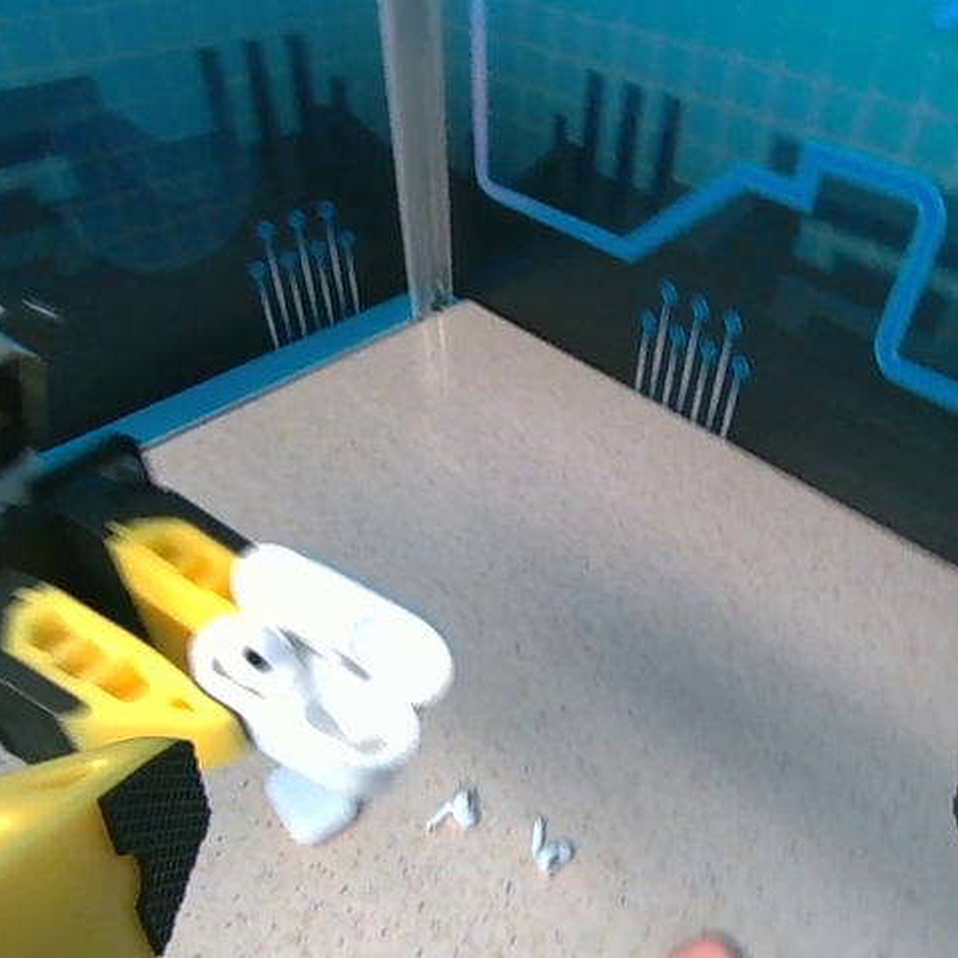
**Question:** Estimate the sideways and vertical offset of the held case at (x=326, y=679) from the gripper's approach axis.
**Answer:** 6.3 cm left, 5.9 cm down

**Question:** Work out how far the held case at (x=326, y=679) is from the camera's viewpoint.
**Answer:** 19.8 cm

